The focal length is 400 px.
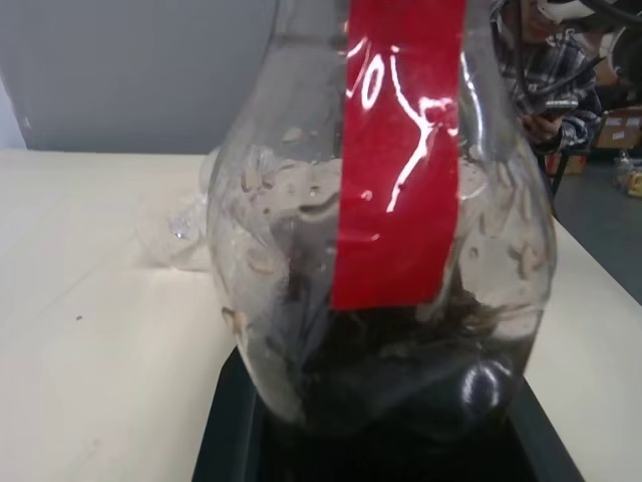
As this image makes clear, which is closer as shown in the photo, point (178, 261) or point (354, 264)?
point (354, 264)

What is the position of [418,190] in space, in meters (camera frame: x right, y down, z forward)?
(0.024, -0.013, 0.095)

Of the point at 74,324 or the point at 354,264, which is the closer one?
the point at 354,264

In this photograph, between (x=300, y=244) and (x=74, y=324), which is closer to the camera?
(x=300, y=244)

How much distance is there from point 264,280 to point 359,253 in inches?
1.09

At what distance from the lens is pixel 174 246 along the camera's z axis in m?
0.323

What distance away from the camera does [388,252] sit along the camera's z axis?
0.094 metres

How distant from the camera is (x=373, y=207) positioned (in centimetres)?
9.5

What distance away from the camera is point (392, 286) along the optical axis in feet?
0.311

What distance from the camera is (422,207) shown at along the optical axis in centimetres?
9.5

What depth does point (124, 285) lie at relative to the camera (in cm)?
30.1

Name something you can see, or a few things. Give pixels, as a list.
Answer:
- dark drink [401, 372]

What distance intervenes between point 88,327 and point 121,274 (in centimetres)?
6.4

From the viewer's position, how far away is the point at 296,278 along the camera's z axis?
97 mm

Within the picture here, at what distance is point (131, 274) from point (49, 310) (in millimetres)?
61

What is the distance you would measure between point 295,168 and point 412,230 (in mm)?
36

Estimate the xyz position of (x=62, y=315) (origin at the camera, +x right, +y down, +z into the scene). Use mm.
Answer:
(-176, 50, 270)

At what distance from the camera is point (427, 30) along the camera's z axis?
9.6 centimetres
